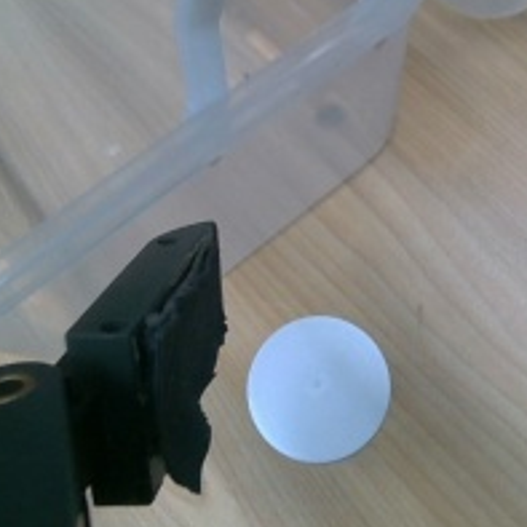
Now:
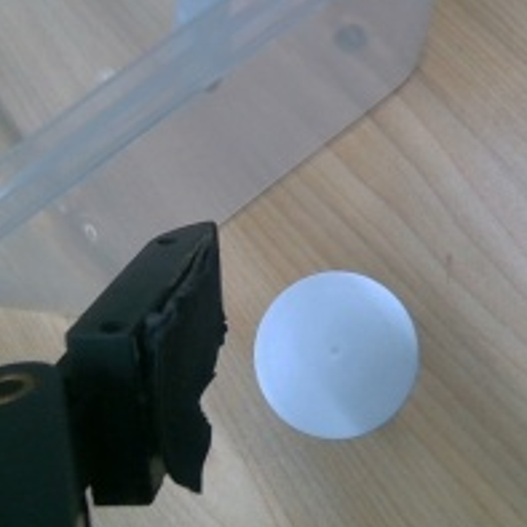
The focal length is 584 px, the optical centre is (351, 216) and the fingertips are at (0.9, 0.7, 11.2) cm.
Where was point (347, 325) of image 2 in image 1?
[328, 361]
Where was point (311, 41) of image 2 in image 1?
[298, 121]
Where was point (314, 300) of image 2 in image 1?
[298, 342]
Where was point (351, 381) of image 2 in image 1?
[332, 409]
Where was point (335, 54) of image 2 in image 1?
[318, 131]
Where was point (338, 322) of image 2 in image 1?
[320, 359]
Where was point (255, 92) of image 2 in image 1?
[249, 164]
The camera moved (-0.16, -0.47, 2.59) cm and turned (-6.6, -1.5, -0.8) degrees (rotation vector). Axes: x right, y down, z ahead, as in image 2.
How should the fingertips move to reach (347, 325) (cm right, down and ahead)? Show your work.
In image 1: (328, 361)
Lens distortion: small
With the camera's turn undone = (328, 361) rotated by (6.6, 1.5, 0.8) degrees = (342, 291)
Parallax in y = 291 - 325 = -34 px
Pixels from centre = 291 - 216 = 75 px
Depth = (focal length * move down - pixels from centre * move ahead) / parallax = (584 * (-0.47) - 75 * 2.59) / (-34) = (-274.48 - 194.25) / (-34) = -468.73 / (-34) = 13.8 cm
Right of the camera = (x - centre x) * depth / focal length = (347 - 351) * 13.8 / 584 = -0.1 cm
Down from the camera = (y - centre y) * depth / focal length = (325 - 216) * 13.8 / 584 = 2.6 cm
From the fingertips = (right, down, depth) - fingertips = (-0.1, 2.6, 13.8) - (0.9, 0.7, 11.2) = (-1.0, 1.9, 2.6) cm
Between the fingers? no
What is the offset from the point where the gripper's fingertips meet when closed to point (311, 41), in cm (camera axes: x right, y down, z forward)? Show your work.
In image 1: (298, 121)
Lens distortion: small
With the camera's turn undone = (298, 121) rotated by (6.6, 1.5, 0.8) degrees = (314, 50)
Parallax in y = 50 - 41 = 9 px, too small to triangulate
Depth by eye ~ 14.5 cm
Right of the camera = (x - centre x) * depth / focal length = (311 - 351) * 14.5 / 584 = -1.0 cm
Down from the camera = (y - centre y) * depth / focal length = (41 - 216) * 14.5 / 584 = -4.3 cm
From the fingertips = (right, down, depth) - fingertips = (-1.0, -4.3, 14.5) - (0.9, 0.7, 11.2) = (-1.9, -5.0, 3.3) cm
Between the fingers? no
